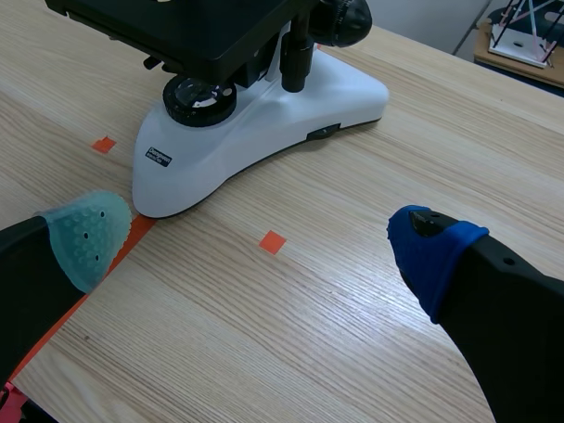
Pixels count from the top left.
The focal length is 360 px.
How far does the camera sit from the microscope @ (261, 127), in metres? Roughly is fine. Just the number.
0.34
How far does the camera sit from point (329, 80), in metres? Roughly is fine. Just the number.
0.38
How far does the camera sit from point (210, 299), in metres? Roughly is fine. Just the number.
0.31
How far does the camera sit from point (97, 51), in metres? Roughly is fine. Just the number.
0.47
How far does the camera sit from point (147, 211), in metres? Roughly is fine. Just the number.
0.33
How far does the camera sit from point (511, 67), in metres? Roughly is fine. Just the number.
0.96
